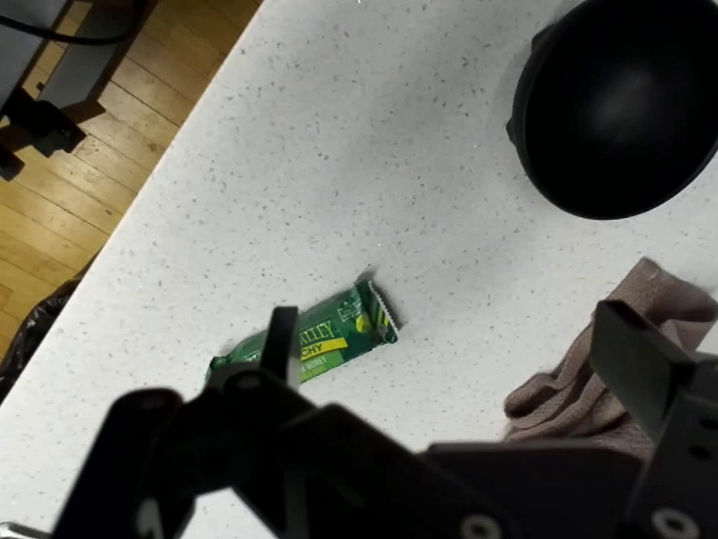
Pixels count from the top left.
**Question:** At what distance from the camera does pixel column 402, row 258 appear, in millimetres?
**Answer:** 372mm.

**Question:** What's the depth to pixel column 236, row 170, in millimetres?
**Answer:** 328mm.

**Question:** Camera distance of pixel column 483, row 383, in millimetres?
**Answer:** 427mm.

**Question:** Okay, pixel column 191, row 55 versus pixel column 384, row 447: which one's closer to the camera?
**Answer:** Pixel column 384, row 447.

